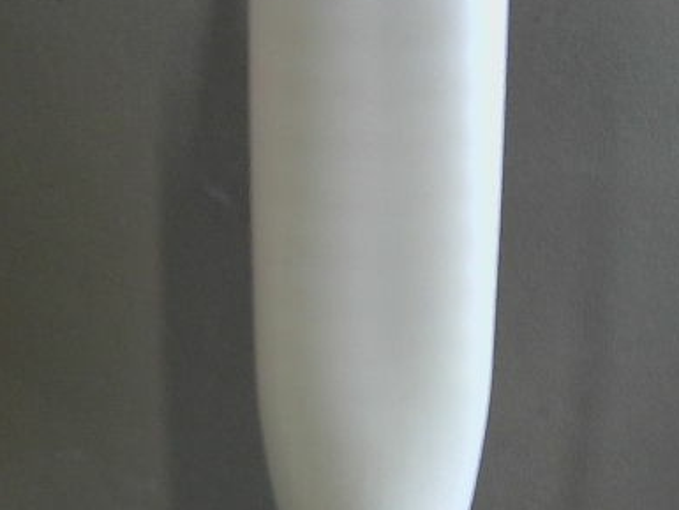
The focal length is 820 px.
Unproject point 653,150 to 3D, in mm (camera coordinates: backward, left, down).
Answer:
(-216, -81, -27)

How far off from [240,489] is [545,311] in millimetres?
96

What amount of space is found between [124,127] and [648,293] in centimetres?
14.6

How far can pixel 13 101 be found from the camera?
8.43 inches

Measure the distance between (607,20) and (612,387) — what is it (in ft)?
0.32

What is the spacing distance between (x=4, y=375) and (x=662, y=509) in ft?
0.60

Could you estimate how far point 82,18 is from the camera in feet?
0.69

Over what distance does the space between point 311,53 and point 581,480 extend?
16.5 cm

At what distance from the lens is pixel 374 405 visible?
104mm

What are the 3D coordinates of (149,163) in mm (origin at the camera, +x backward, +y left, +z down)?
(-216, 51, -25)

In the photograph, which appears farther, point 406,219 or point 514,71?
point 514,71

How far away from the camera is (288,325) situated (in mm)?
106

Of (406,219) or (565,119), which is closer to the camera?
(406,219)

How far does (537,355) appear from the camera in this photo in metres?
0.22

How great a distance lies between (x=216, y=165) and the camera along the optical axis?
0.22 meters

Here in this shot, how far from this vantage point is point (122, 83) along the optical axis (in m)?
0.21

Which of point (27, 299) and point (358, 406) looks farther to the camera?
point (27, 299)

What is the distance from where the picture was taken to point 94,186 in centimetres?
21.6

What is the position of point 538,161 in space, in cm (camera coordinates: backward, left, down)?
(-21.6, -5.2, -2.5)

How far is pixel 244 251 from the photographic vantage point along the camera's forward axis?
218mm

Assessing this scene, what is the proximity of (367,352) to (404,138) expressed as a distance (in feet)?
0.09
